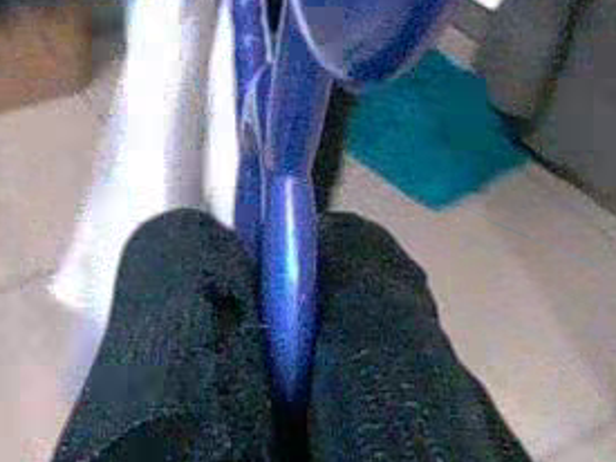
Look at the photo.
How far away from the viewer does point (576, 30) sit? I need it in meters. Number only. 1.138
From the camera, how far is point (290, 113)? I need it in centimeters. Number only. 7.7
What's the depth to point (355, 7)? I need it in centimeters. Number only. 6.3
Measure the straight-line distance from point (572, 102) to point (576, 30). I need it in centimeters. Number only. 9.7
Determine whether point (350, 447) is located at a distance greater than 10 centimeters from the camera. nope
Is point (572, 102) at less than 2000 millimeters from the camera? yep
